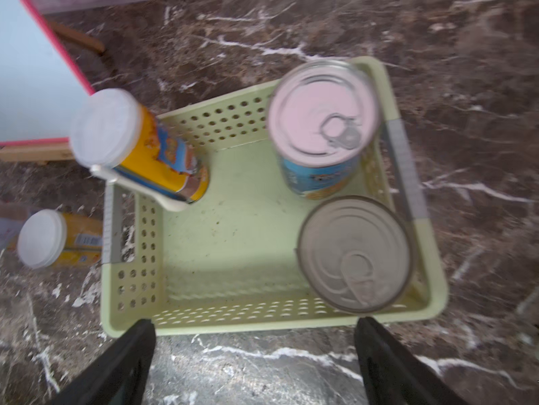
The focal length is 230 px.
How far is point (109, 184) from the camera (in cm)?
25.1
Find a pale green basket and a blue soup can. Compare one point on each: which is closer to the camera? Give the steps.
Pale green basket: at (212, 276), depth ≈ 28.7 cm
Blue soup can: at (322, 107), depth ≈ 18.1 cm
Compare the depths: 18.1 < 28.7
Closer to the camera: blue soup can
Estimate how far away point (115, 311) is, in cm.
22.6
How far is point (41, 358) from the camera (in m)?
0.326
